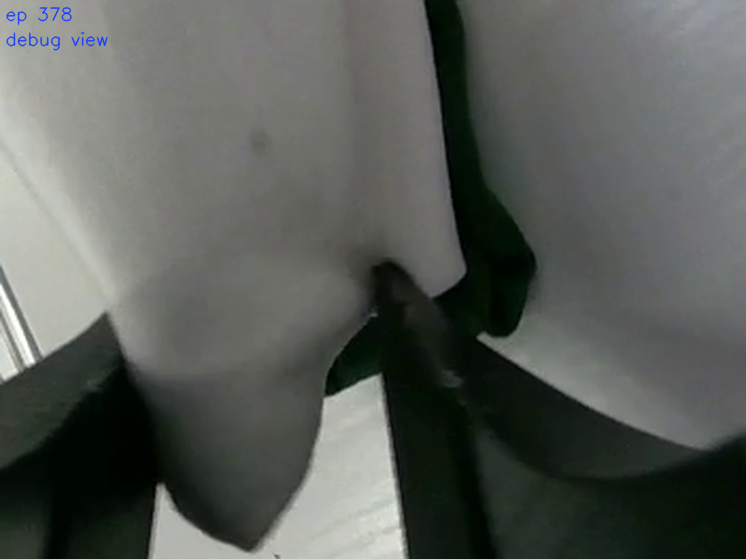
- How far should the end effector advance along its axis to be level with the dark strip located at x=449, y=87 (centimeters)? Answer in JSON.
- {"estimate_cm": 2.3}
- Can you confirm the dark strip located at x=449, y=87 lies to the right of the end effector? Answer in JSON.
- {"estimate": true}
